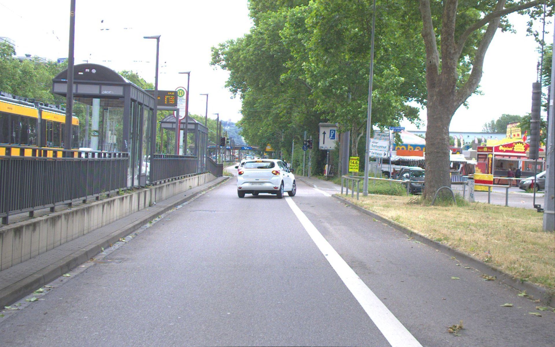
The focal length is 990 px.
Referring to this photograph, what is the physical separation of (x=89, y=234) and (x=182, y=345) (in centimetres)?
906

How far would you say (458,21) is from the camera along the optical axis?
33233mm

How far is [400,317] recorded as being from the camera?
31.6ft

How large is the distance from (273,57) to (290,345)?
65112mm

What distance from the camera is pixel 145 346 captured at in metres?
7.88

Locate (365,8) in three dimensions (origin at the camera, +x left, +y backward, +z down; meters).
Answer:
(-3.59, -39.50, -6.41)

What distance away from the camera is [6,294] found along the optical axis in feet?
32.5

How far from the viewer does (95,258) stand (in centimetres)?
1437

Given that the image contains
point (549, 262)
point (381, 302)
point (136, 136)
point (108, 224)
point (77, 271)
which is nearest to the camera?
point (381, 302)

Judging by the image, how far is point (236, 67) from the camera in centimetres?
7697

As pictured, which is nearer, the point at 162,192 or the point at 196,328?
the point at 196,328

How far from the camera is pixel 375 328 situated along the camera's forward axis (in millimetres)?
8853

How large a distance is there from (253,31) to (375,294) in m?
69.8

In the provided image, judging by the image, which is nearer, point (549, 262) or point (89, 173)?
point (549, 262)

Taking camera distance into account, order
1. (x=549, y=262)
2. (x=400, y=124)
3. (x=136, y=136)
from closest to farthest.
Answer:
(x=549, y=262) < (x=136, y=136) < (x=400, y=124)

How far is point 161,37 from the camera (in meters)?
30.9

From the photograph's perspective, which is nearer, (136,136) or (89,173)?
(89,173)

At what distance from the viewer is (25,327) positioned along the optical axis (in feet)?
28.3

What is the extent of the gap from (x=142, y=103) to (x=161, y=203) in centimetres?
419

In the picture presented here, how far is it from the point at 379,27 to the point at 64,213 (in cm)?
2742

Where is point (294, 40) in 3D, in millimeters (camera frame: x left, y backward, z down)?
(-1126, -60211, -7838)

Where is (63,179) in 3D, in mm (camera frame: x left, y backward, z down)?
(3228, -15067, 145)

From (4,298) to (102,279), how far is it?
8.50 ft
